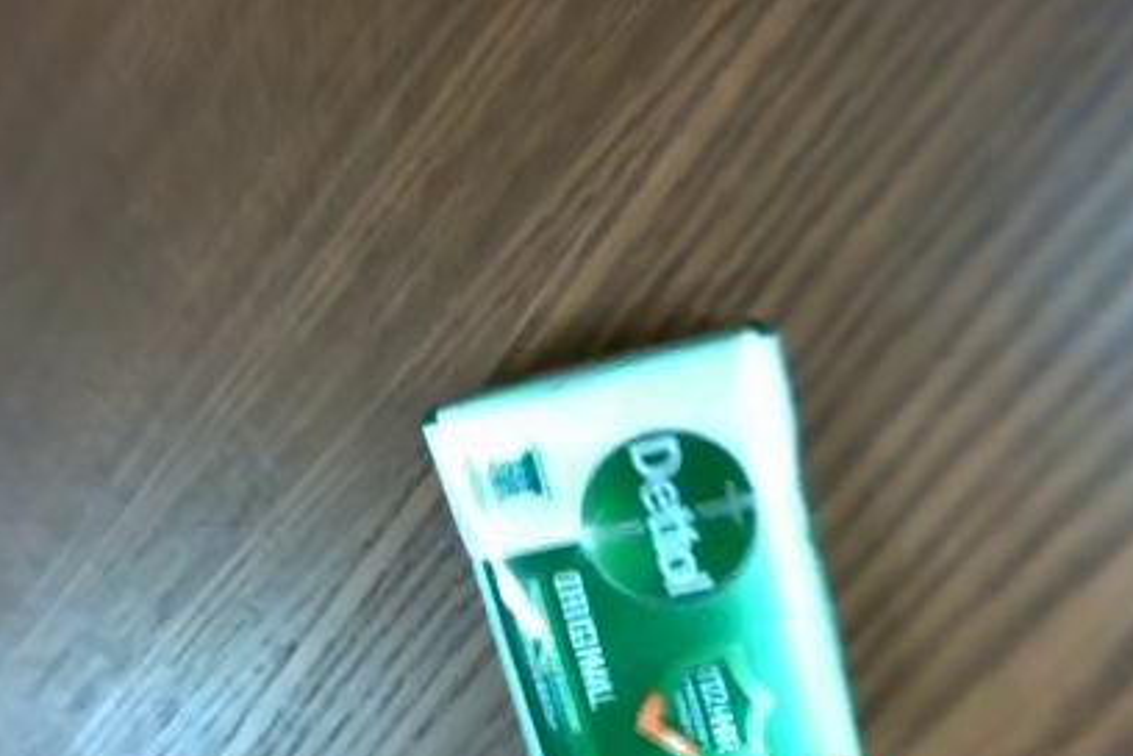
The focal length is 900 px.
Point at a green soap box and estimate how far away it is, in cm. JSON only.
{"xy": [651, 637], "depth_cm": 14.6}
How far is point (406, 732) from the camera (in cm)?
18.3
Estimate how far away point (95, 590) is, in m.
0.18
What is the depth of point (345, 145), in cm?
15.7
